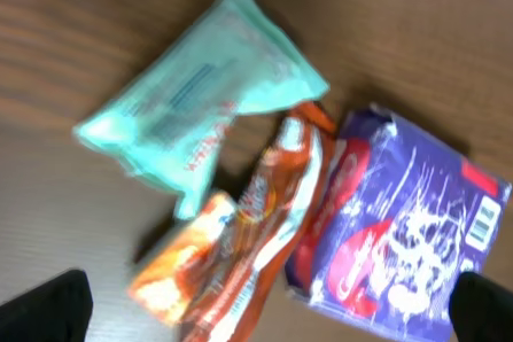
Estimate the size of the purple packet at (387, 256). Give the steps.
Real span ≈ 12.4 cm
Opposite edges: (359, 327), (436, 139)
Span in pixels = √((436 - 359)² + (327 - 139)²) = 203 px
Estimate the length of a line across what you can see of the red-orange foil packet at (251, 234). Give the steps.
Real span ≈ 3.9 cm
Opposite edges: (228, 223), (289, 254)
Span in pixels = √((289 - 228)² + (254 - 223)²) = 68 px
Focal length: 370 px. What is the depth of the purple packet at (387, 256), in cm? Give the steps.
Distance from the camera = focal length × real span / span in pixels = 370 × 12.4 / 203 = 22.6 cm
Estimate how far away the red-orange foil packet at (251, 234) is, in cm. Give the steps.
Distance from the camera = focal length × real span / span in pixels = 370 × 3.9 / 68 = 21.2 cm
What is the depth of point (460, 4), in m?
0.293
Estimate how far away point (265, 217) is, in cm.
21.5
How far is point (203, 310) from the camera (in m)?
0.192
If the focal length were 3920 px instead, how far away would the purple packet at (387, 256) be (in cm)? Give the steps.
Distance from the camera = focal length × real span / span in pixels = 3920 × 12.4 / 203 = 239.4 cm
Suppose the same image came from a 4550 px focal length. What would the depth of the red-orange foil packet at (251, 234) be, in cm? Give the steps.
Distance from the camera = focal length × real span / span in pixels = 4550 × 3.9 / 68 = 261.0 cm
